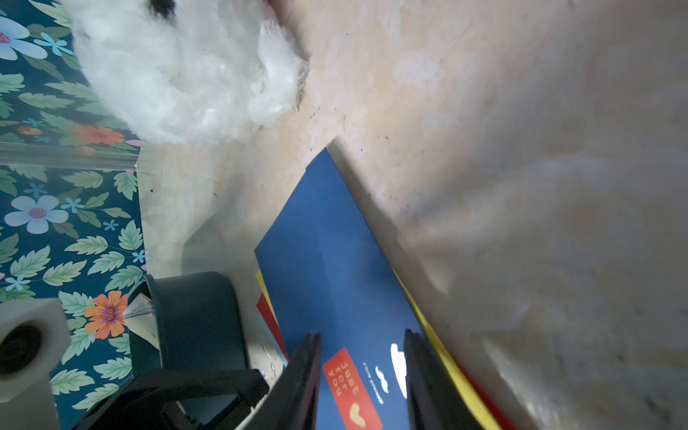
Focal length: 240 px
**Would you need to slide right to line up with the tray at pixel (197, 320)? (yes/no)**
no

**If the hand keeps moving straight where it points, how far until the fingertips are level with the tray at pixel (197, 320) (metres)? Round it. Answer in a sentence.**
Only counting the approach direction, the tray at pixel (197, 320) is forward of the fingertip plane by 0.09 metres.

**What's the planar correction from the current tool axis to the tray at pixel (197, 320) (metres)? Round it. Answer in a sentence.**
The alignment correction needed for the tray at pixel (197, 320) in the gripper's own frame is 0.15 metres to the left and 0.10 metres down.

